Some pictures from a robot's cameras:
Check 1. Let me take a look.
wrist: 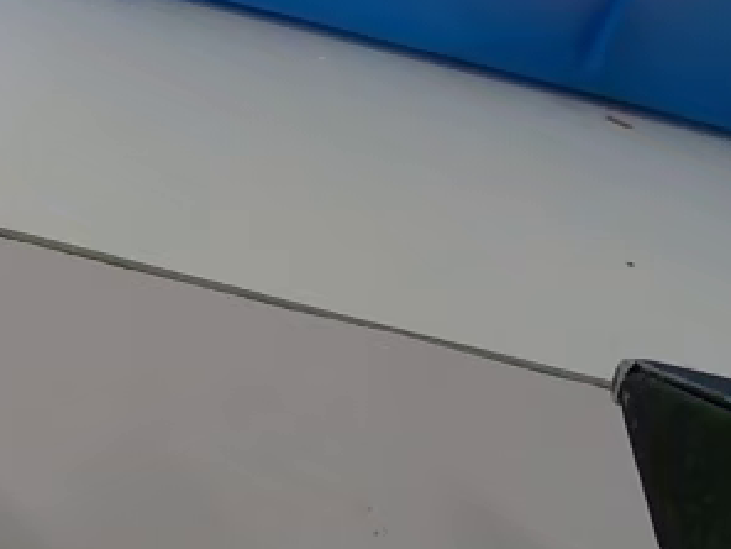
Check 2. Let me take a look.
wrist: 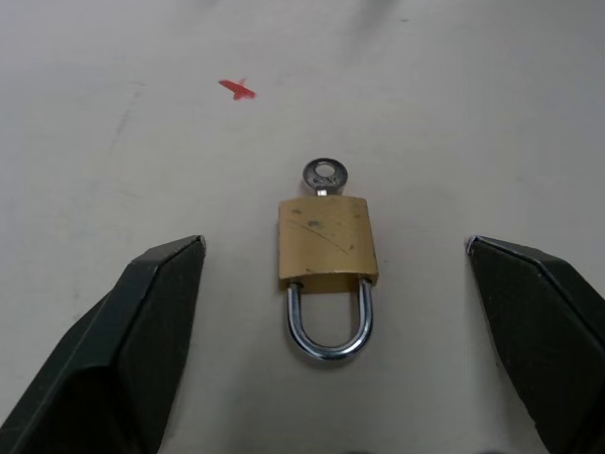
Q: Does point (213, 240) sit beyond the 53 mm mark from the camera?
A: Yes
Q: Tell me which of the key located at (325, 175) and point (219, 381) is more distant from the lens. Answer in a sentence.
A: Out of the key located at (325, 175) and point (219, 381), the one further from the camera is the key located at (325, 175).
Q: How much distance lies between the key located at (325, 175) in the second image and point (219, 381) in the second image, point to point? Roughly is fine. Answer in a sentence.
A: The distance separating the key located at (325, 175) in the second image and point (219, 381) in the second image is roughly 61 mm.
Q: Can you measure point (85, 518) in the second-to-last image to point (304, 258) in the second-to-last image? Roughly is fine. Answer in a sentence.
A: The segment joining point (85, 518) in the second-to-last image and point (304, 258) in the second-to-last image has a length of 72 mm.
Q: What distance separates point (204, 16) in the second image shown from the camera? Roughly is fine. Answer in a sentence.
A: The image puts point (204, 16) in the second image shown at a depth of 170 mm.
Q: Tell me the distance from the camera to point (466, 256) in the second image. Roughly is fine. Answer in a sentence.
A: The camera sees point (466, 256) in the second image at a depth of 104 mm.
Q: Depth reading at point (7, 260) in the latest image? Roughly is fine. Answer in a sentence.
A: The depth of point (7, 260) in the latest image is 102 mm.
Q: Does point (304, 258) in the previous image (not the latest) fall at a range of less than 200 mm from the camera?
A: Yes
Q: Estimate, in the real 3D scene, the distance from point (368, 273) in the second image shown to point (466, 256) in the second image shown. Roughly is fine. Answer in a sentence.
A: Point (368, 273) in the second image shown and point (466, 256) in the second image shown sit about 32 mm from each other.
